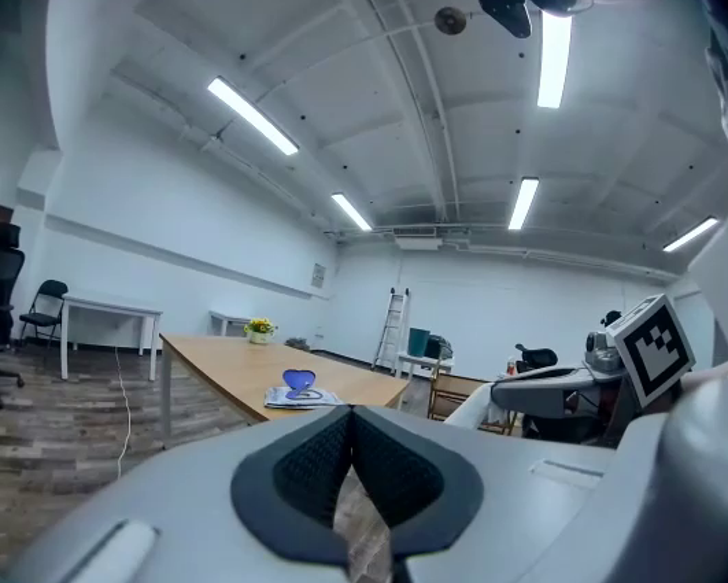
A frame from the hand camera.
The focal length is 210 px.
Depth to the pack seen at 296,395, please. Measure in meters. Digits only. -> 0.52
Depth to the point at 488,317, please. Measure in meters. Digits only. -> 3.71
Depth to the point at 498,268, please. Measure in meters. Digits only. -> 3.84
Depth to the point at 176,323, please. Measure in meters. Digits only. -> 2.24
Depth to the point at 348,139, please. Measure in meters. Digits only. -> 2.43
